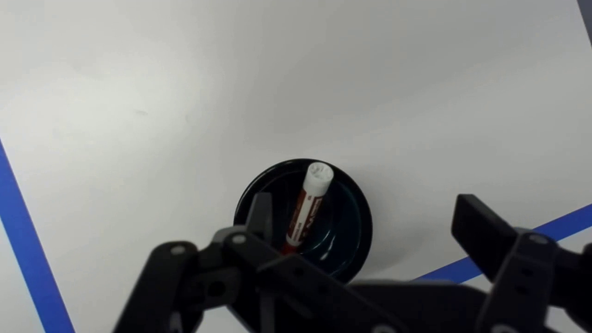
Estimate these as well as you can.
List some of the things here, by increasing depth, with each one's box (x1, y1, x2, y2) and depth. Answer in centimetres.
1. red and white marker: [282, 162, 334, 254], 23.7 cm
2. black bowl: [234, 159, 372, 283], 29.6 cm

